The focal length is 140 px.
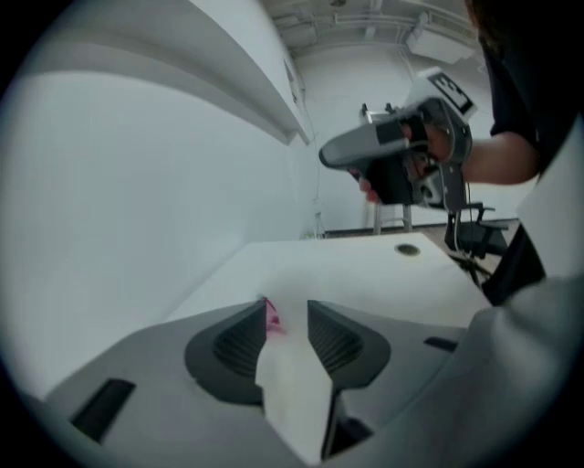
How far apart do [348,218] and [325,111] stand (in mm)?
1549

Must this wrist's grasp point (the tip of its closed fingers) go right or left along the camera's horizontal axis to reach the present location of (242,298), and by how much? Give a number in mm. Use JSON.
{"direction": "left", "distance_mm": 105}

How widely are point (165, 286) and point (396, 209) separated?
2.370 m

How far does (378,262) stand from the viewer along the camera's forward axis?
0.879 ft

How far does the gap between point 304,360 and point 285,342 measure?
37 millimetres

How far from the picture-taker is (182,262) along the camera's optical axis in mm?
281

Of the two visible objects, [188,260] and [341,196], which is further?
[341,196]

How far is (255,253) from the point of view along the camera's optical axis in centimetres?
42.8

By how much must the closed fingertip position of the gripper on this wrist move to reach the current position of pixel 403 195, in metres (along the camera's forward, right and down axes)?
(0.024, 0.127, -0.100)

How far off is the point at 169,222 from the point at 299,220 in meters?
1.229

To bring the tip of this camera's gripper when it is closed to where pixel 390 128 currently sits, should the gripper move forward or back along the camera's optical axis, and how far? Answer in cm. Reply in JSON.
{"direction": "back", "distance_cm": 3.0}

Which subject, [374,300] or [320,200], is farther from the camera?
[320,200]

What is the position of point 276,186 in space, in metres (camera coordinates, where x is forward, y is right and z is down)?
(0.855, -0.092, -0.302)

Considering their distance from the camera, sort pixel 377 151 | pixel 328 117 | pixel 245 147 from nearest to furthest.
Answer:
pixel 377 151 < pixel 245 147 < pixel 328 117

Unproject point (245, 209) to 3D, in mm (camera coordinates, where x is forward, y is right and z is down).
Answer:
(549, -183, -99)

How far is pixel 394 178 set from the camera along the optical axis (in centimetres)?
13.1

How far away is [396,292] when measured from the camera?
0.189 metres

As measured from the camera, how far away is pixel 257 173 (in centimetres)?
64.2

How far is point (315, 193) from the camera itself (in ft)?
5.893

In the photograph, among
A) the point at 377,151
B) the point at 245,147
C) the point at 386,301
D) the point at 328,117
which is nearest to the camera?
the point at 377,151

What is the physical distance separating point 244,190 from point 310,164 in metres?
1.494

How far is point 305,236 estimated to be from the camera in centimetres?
137.0

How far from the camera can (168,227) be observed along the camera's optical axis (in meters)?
0.251

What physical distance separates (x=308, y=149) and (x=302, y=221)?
1026 mm

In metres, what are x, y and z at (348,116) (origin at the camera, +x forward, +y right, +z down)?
(1.422, 0.767, -1.558)

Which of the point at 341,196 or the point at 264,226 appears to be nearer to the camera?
the point at 264,226

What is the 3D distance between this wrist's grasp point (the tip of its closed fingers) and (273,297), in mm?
154
